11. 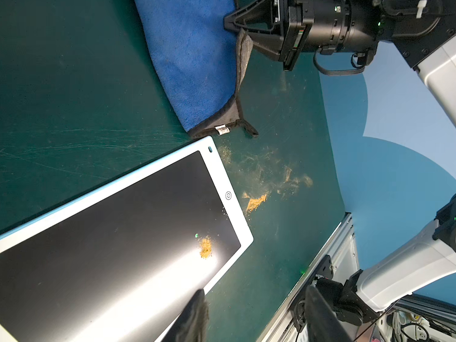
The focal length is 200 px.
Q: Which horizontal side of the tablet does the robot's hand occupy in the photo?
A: right
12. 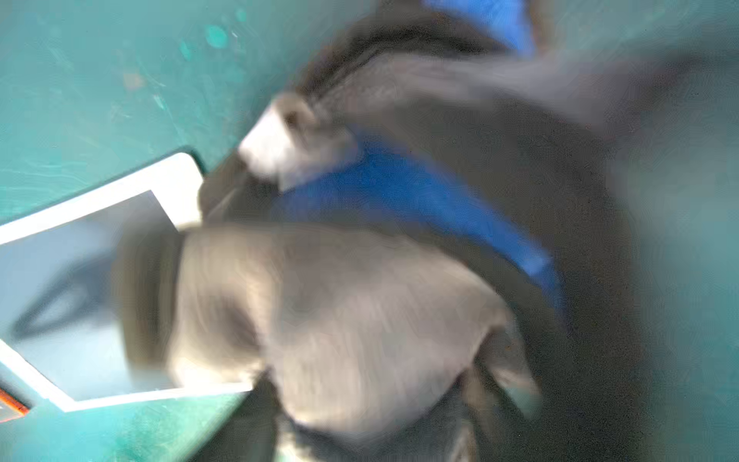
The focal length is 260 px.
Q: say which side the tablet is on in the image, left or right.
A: left
